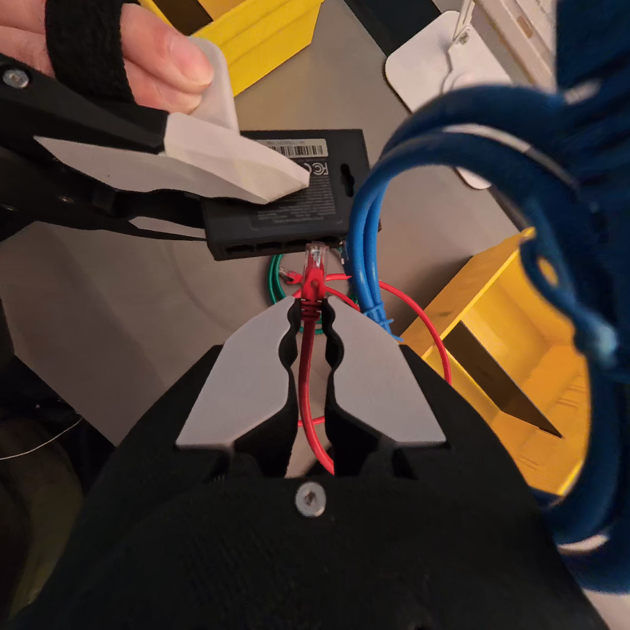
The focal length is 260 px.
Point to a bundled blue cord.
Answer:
[368, 245]

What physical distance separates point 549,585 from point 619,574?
0.01 m

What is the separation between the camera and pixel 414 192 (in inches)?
14.40

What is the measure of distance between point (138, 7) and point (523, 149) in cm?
11.9

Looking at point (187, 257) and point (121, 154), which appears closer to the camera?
point (121, 154)

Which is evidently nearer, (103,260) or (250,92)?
(103,260)

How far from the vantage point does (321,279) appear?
0.13m

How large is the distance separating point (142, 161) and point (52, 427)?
46.6 centimetres

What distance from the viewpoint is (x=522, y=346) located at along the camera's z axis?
0.39 m

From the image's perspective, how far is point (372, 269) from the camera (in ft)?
0.40

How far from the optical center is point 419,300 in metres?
0.36

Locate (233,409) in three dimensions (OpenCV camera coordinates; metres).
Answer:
(-0.022, 0.026, 0.072)

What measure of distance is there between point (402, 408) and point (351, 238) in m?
0.07

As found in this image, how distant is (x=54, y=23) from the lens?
0.08m

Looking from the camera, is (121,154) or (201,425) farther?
(121,154)

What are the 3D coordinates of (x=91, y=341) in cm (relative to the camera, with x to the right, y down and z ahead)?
(-24.4, 2.9, 28.9)

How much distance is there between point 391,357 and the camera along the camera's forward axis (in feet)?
0.29

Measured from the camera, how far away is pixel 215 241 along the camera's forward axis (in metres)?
0.12
